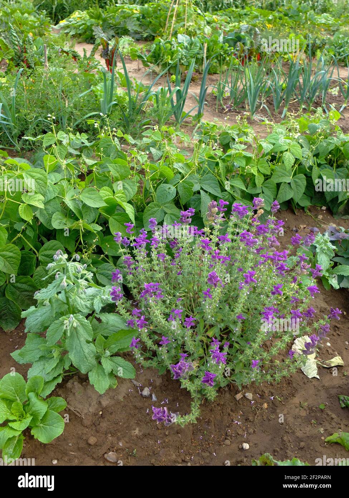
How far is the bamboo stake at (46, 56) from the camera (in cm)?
385.5
